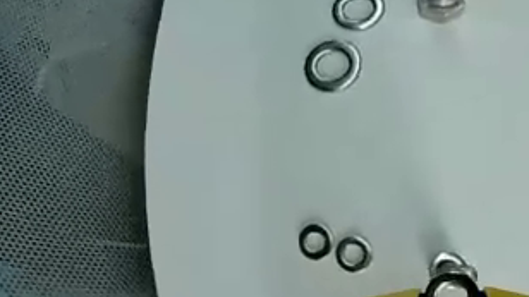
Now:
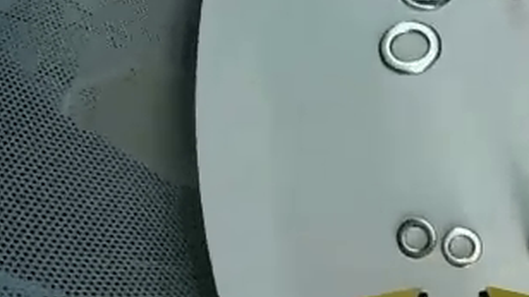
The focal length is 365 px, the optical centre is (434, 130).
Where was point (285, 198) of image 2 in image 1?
[212, 194]
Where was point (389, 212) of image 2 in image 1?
[295, 216]
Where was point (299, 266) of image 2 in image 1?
[219, 255]
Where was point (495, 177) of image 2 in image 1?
[393, 195]
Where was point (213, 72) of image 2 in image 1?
[165, 72]
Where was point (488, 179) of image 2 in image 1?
[387, 196]
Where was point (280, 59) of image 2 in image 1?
[222, 66]
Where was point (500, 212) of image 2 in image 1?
[394, 227]
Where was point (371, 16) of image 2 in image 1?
[305, 32]
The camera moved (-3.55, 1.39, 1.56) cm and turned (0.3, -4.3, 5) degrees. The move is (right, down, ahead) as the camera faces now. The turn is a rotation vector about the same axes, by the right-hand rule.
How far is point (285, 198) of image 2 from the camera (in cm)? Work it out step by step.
In image 1: (212, 194)
Lens distortion: too large to triangulate
Depth ≈ 18.2 cm
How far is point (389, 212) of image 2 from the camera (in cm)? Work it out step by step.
In image 1: (295, 216)
Lens distortion: too large to triangulate
Depth ≈ 17.9 cm
